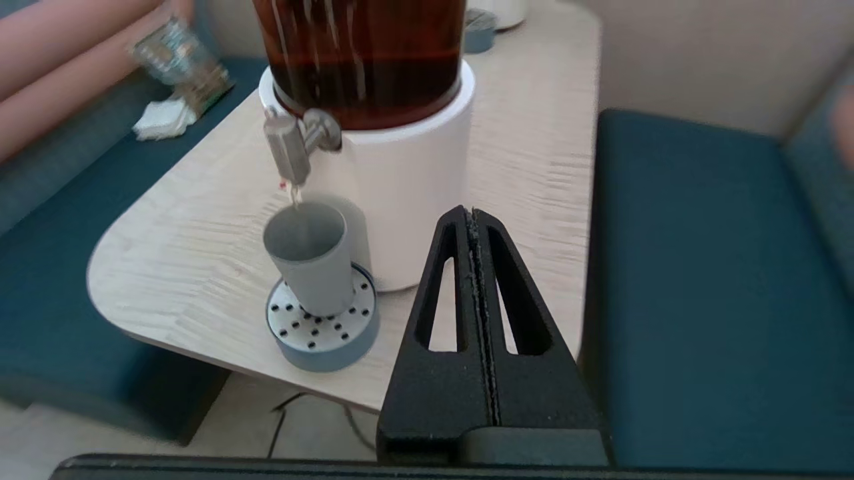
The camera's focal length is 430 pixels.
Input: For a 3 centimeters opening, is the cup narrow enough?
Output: nope
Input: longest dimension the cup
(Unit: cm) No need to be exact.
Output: 12 centimeters
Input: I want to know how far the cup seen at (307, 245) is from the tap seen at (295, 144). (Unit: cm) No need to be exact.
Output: 13 centimeters
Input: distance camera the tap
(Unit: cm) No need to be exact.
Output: 32 centimeters
